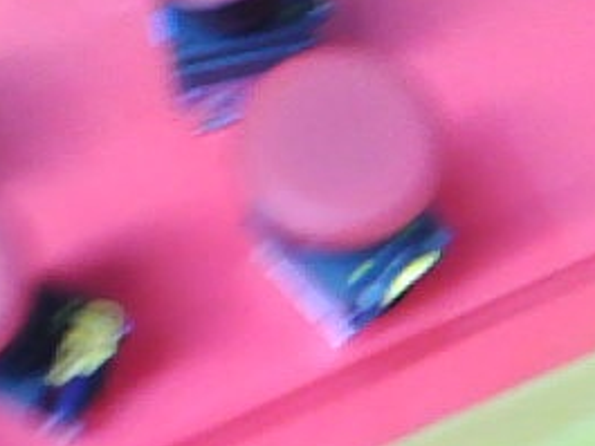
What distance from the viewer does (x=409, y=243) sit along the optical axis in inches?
9.10

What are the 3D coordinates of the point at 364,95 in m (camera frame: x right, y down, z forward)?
(0.012, -0.023, 0.202)

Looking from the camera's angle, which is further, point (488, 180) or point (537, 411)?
point (488, 180)

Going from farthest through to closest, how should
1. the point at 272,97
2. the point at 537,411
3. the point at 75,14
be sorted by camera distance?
the point at 75,14, the point at 537,411, the point at 272,97

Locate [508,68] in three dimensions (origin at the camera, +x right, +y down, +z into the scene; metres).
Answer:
(0.053, -0.039, 0.290)

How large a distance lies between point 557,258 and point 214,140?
9.0 centimetres

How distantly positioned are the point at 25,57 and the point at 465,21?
0.117 metres

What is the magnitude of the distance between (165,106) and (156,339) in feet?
0.207

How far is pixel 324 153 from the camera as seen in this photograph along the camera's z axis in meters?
0.199

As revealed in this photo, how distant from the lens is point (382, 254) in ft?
0.755

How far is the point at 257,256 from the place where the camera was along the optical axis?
0.906ft

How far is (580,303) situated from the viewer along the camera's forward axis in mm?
237

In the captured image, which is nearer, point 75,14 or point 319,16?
point 319,16

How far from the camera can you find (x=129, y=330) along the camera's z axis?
27.0 cm

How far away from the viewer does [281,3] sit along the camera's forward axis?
24.5 cm

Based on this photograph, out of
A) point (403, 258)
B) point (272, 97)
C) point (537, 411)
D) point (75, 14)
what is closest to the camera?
point (272, 97)

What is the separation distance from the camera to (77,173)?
285 mm

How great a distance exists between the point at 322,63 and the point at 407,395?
0.240ft

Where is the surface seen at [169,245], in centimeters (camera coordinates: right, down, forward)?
(-3.2, 0.6, 27.8)

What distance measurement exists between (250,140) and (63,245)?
0.094m

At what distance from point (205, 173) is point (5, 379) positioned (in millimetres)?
82

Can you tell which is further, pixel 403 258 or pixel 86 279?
pixel 86 279

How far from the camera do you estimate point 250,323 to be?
270mm
